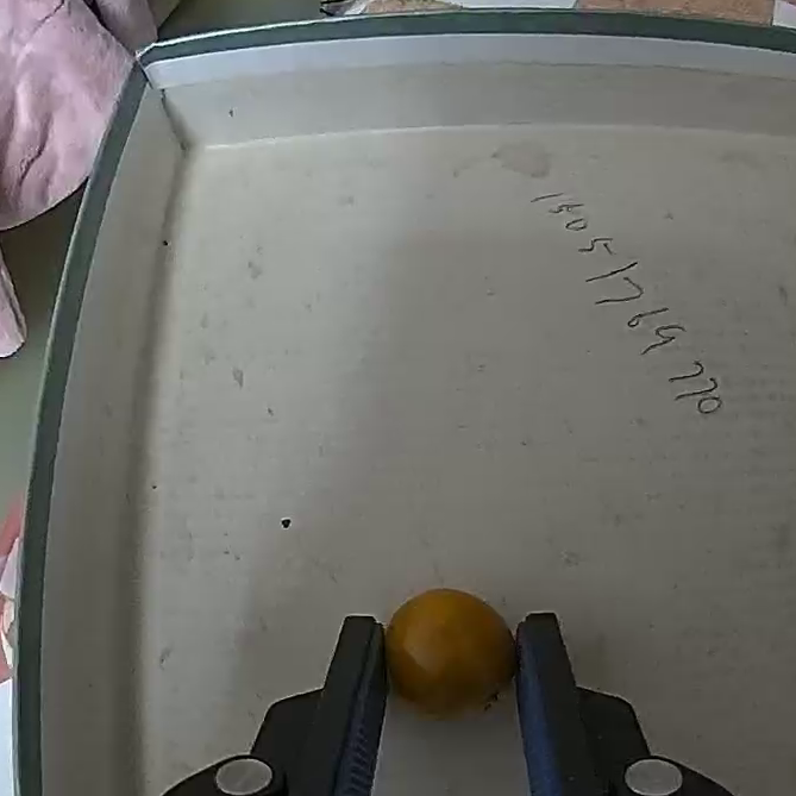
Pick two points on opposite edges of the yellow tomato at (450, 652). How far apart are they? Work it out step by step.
Physical size: about 2.1 cm
Edges: (444, 588), (457, 717)
Size in the image = sqrt((457 - 444)^2 + (717 - 588)^2) = 130 px
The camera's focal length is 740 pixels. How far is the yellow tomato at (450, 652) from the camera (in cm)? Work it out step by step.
Distance from the camera = focal length * physical size / size in the image = 740 * 2.1 / 130 = 12.0 cm
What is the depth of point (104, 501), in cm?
12.6
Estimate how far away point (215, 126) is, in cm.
16.5
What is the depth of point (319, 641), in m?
0.131
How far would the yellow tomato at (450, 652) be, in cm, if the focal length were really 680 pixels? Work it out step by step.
Distance from the camera = focal length * physical size / size in the image = 680 * 2.1 / 130 = 11.0 cm
